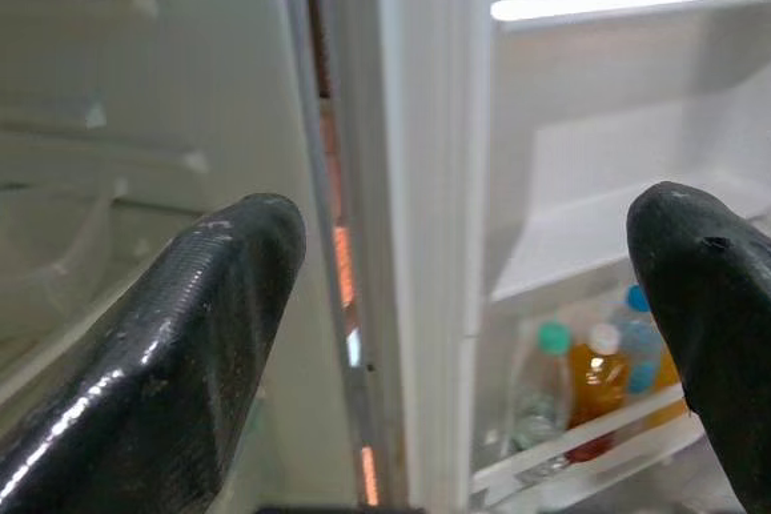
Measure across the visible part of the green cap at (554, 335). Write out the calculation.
Physical size: about 3.1 cm
Opposite edges: (554, 321), (554, 354)
Size in the image = 354 - 321 = 33 px
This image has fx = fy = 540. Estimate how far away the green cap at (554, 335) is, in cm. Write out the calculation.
Distance from the camera = focal length * physical size / size in the image = 540 * 3.1 / 33 = 50.7 cm
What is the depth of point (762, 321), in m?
0.07
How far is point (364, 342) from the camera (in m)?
0.46
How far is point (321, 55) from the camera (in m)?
0.34
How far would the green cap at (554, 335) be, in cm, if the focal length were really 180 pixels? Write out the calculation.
Distance from the camera = focal length * physical size / size in the image = 180 * 3.1 / 33 = 16.9 cm
